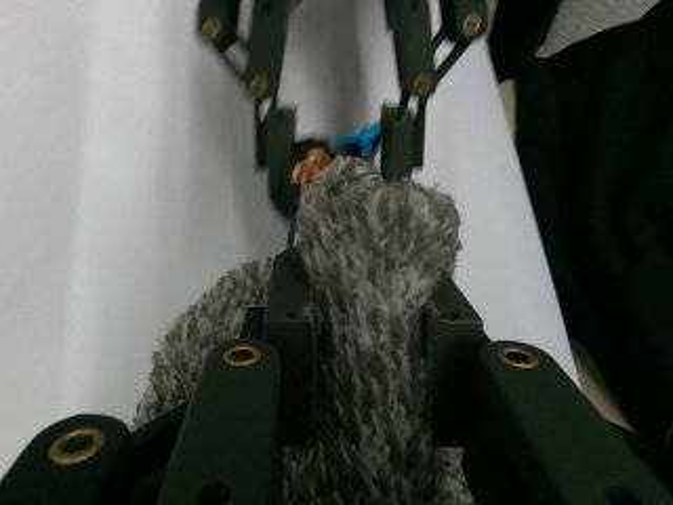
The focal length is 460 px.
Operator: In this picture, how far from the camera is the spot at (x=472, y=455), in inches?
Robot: 3.0
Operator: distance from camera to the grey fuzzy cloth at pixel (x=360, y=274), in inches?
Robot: 3.2
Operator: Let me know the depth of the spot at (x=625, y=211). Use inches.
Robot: 11.0
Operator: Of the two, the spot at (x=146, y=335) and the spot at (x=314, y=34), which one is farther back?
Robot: spot at (x=314, y=34)
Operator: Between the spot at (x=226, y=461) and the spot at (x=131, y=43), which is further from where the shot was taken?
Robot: spot at (x=131, y=43)
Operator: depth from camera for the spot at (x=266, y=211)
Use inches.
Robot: 8.3
